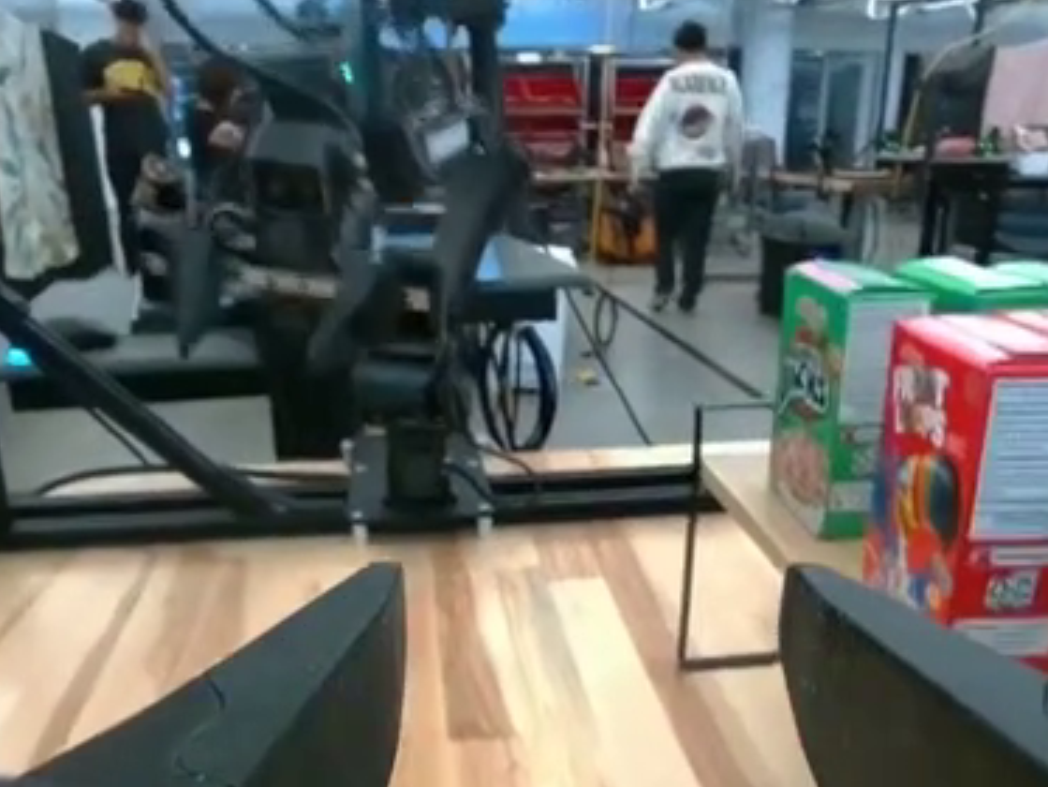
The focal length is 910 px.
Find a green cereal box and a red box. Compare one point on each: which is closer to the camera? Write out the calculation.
Green cereal box: at (967, 288), depth ≈ 41.3 cm
Red box: at (998, 392), depth ≈ 29.1 cm
Compare the depths: 29.1 < 41.3
Closer: red box
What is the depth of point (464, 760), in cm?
51.9
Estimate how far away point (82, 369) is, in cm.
72.7
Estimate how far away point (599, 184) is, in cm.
489.2
